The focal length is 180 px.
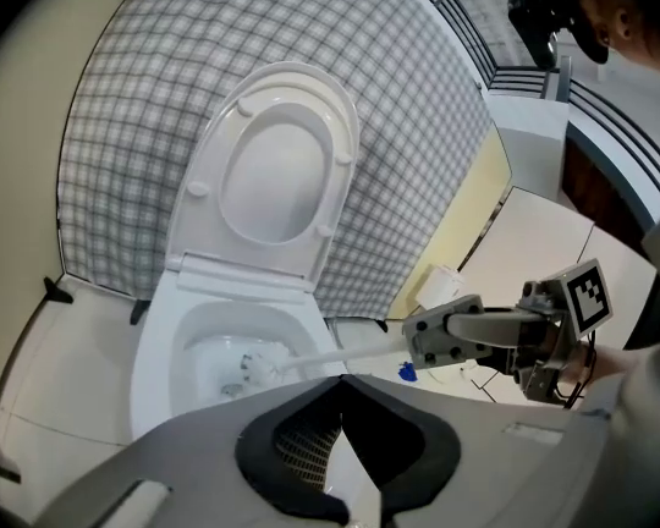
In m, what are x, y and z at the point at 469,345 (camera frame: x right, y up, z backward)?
(0.146, -0.083, -0.153)

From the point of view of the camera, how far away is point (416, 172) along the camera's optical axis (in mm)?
845

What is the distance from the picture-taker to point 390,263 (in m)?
1.109

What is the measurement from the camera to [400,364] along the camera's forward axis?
104.5 cm

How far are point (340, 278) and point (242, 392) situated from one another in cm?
70.2

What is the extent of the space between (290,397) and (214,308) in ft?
1.147

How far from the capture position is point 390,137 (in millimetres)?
695

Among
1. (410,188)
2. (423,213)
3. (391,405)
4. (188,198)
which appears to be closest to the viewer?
(391,405)

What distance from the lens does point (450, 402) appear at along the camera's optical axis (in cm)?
5.7

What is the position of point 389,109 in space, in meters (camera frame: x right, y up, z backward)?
(0.237, 0.644, -0.625)

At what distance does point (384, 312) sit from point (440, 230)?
0.725 metres

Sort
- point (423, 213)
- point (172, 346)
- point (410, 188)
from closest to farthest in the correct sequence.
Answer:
point (172, 346) < point (410, 188) < point (423, 213)

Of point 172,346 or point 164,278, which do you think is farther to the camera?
point 164,278

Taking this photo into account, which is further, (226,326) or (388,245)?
(388,245)

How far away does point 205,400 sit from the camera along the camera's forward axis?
297mm

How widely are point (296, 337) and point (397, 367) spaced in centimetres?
92.6

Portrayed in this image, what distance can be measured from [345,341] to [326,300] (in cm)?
28.4

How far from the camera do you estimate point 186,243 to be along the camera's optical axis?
1.113ft

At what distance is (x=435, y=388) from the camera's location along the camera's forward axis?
0.962 metres

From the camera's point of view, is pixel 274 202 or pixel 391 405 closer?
pixel 391 405

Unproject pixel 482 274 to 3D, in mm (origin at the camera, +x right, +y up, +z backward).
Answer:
(1405, -77, -1412)

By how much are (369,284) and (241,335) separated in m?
0.850

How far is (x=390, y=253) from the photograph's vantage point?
1064 millimetres
